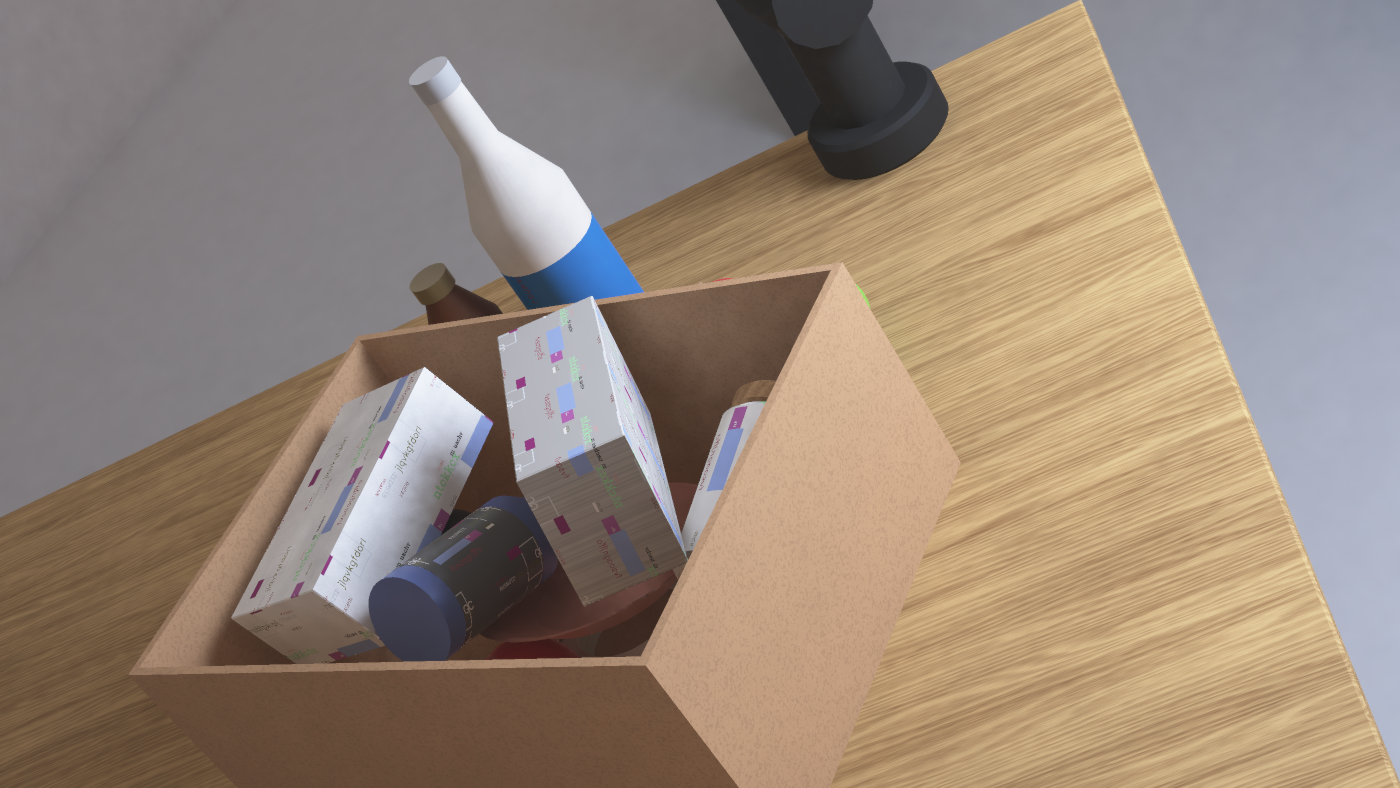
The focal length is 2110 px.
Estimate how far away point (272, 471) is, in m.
1.383
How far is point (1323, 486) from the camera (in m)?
2.251
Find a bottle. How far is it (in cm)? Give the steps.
Position in the image: (462, 581)
Opposite edges: (433, 542), (492, 622)
Apparent size = sqrt((492 - 433)**2 + (622 - 542)**2) = 99 px
Actual size ~ 6.0 cm
Distance from the camera = focal length * actual size / apparent size = 2110 * 6.0 / 99 = 127.9 cm
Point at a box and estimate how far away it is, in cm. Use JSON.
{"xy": [588, 453], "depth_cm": 114.8}
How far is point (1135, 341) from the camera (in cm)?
132.2
